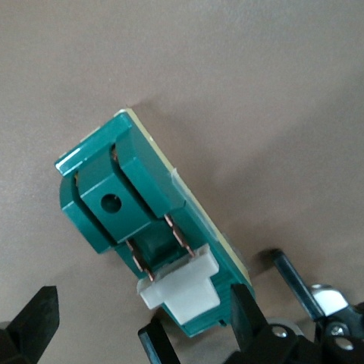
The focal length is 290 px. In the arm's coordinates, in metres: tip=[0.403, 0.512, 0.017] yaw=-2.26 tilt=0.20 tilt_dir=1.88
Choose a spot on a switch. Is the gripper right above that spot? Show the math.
Switch: pixel (124, 196)
Going straight down, the gripper lands at: (149, 270)
Error right in the image ≈ -0.002 m
Error up in the image ≈ 0.064 m
Image right, in the arm's axes = (cos(yaw), sin(yaw)) = (cos(-2.26), sin(-2.26)) = (-0.636, -0.772)
Image up, in the arm's axes = (-sin(yaw), cos(yaw)) = (0.772, -0.636)
Move = error right · image right + error up · image up = -0.002 · (-0.636, -0.772) + 0.064 · (0.772, -0.636) = (0.051, -0.039) m
Target = tip + move = (0.403, 0.512) + (0.051, -0.039) = (0.454, 0.473) m
Distance to move = √(0.051² + (-0.039)²) = 0.064 m
Lined up (within 0.02 m)? 0.064 ≥ 0.02, so no
